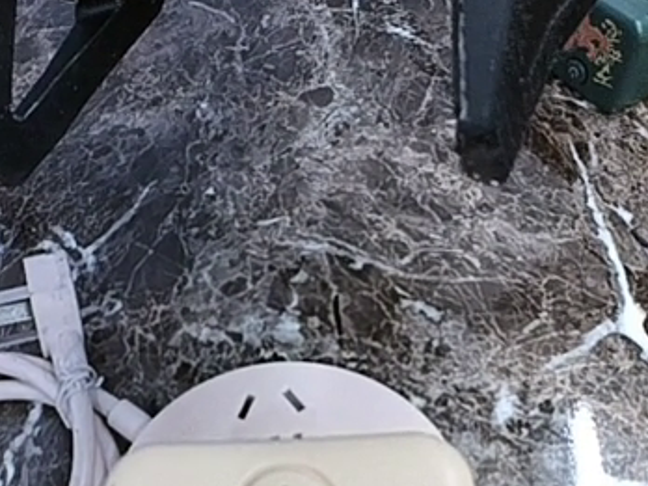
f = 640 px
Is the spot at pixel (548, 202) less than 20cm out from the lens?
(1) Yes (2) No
2
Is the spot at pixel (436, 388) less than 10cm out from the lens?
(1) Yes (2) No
2
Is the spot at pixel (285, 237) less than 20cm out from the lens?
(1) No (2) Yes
1
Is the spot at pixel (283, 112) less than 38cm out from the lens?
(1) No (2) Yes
2
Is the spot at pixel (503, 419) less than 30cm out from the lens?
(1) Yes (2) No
1
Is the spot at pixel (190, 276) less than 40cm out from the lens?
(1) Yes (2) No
1
